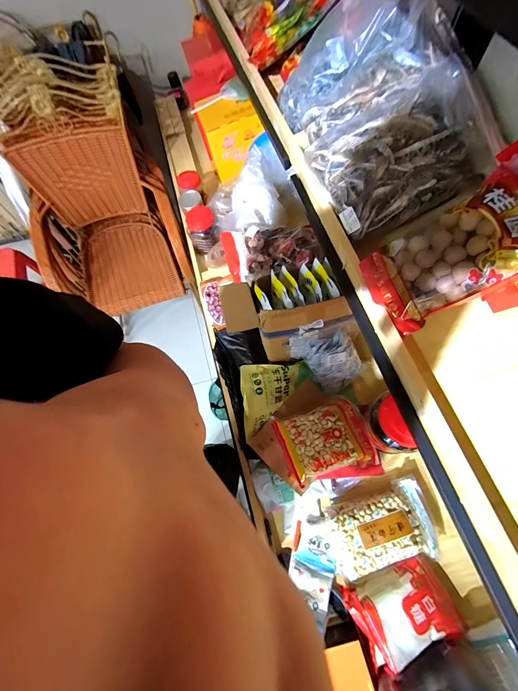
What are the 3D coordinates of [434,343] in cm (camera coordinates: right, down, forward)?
(28.2, -0.4, 46.6)

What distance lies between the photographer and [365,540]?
0.596 meters

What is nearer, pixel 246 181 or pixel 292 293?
pixel 292 293

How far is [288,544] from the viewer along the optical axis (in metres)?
0.697

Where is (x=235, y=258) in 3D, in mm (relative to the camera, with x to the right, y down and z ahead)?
(-73, -271, 903)

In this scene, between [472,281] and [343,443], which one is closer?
[472,281]

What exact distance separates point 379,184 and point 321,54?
33.4 centimetres

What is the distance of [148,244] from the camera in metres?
1.339

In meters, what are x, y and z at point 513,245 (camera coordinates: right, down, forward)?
(0.317, -0.125, 0.361)

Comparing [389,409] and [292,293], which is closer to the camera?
[389,409]

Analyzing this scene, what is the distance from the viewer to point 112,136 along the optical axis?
982 mm

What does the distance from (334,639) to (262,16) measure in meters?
1.428

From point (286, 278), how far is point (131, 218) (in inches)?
37.88

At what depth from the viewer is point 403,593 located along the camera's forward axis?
572mm

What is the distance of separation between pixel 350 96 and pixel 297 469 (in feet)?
2.365

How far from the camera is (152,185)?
1131 millimetres

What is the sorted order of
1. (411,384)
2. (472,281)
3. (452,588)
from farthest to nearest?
(452,588) > (411,384) > (472,281)

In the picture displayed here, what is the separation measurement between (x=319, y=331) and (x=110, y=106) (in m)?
0.974

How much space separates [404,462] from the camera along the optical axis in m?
0.729

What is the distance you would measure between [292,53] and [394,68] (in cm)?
31.7

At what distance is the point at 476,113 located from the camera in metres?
0.506

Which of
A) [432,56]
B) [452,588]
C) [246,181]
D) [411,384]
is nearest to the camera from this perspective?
[411,384]

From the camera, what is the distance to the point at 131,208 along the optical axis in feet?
4.039
